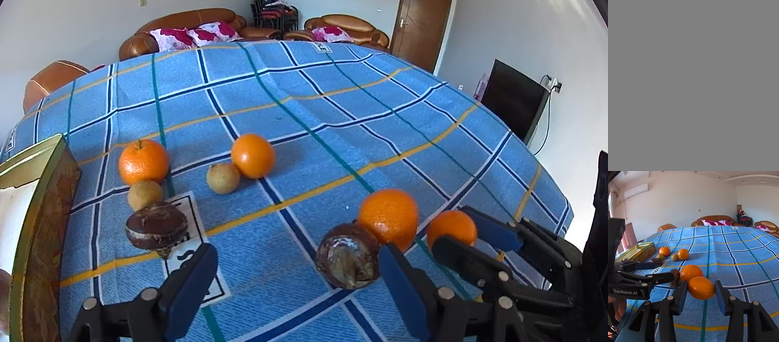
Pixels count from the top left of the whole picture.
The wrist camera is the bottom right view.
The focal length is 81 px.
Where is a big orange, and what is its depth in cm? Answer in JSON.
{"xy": [691, 272], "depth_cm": 14.3}
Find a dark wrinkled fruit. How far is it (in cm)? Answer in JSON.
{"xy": [675, 278], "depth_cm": 14.3}
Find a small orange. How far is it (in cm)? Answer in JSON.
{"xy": [701, 287], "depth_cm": 10.3}
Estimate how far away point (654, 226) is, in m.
2.024
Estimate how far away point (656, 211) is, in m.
1.837
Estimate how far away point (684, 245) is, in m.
0.370
